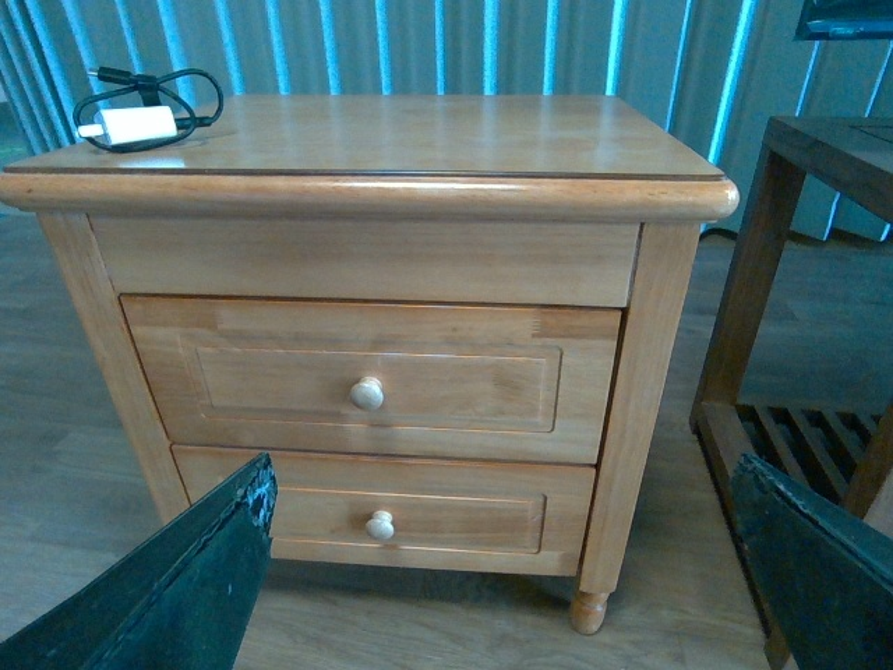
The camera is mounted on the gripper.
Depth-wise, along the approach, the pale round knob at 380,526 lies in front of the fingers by 27.2 centimeters.
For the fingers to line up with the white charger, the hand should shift 23.4 centimeters to the left.
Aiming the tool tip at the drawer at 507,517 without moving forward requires 4.5 centimeters to the right and 31.8 centimeters down.
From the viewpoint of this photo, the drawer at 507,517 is 50.1 centimeters away.
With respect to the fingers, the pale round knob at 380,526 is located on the left.
